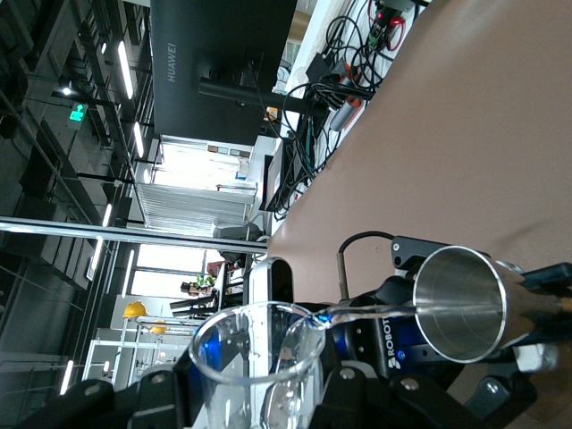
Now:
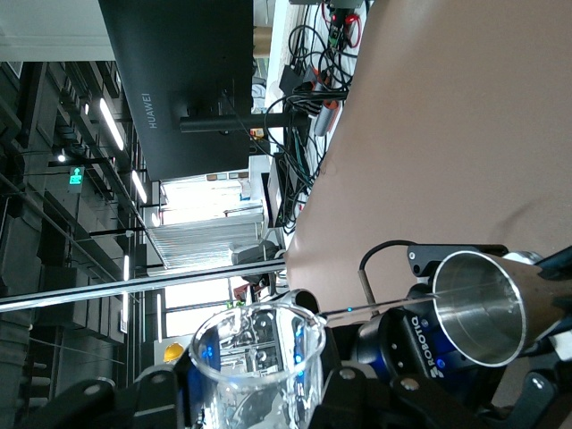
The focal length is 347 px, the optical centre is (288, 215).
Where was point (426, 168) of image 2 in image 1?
[435, 184]
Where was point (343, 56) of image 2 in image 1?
[379, 57]
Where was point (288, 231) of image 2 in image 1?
[278, 218]
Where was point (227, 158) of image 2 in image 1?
[236, 130]
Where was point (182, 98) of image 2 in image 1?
[207, 59]
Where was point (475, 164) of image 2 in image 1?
[485, 189]
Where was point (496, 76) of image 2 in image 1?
[529, 108]
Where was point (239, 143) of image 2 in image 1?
[252, 118]
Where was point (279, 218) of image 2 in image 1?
[272, 203]
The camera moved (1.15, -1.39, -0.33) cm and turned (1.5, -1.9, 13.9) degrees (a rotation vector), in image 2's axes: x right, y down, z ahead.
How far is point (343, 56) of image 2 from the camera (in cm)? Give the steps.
In image 1: (379, 57)
Lens distortion: small
Corrected for the turn = (379, 57) rotated by (-1.5, 1.9, -13.9) degrees = (351, 48)
Shift in x = 351 - 343 = 8 px, too small to triangulate
Depth by eye ≈ 64.7 cm
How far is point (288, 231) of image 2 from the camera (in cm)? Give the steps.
In image 1: (278, 218)
Lens distortion: small
Corrected for the turn = (278, 218) rotated by (-1.5, 1.9, -13.9) degrees = (292, 228)
Shift in x = 292 - 288 = 4 px, too small to triangulate
Depth by eye ≈ 126.7 cm
